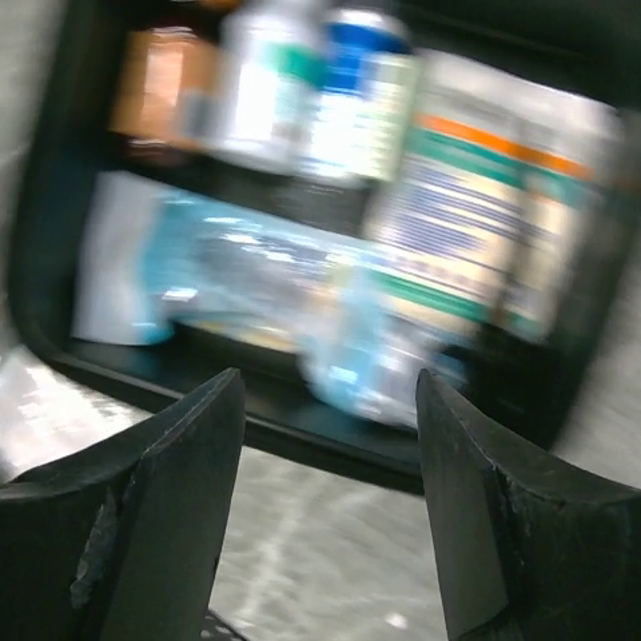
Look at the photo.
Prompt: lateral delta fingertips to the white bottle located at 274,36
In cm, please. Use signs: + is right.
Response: -3.0

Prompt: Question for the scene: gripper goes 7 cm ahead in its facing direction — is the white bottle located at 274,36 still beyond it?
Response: Yes

